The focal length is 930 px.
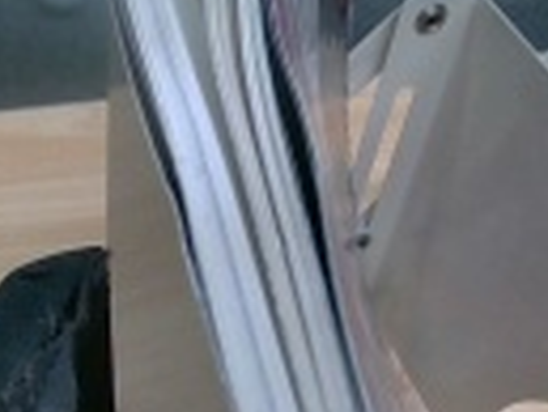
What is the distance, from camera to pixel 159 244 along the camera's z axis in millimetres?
220

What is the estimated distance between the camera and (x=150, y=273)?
231 mm

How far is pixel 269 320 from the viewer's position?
6.1cm

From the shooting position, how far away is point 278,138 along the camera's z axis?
0.234ft

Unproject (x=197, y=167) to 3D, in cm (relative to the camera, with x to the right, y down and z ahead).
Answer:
(-0.6, -0.3, 7.1)

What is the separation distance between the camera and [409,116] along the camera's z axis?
27.5cm

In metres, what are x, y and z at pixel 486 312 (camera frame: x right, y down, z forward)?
(0.063, 0.032, 0.273)

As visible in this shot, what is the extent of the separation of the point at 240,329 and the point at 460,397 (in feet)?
0.809

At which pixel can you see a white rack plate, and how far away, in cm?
[176, 392], 23.2 cm

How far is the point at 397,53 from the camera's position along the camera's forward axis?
0.258 m

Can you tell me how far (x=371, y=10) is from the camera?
5.614 feet

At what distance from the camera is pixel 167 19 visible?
0.084 metres

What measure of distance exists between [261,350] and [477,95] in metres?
0.211
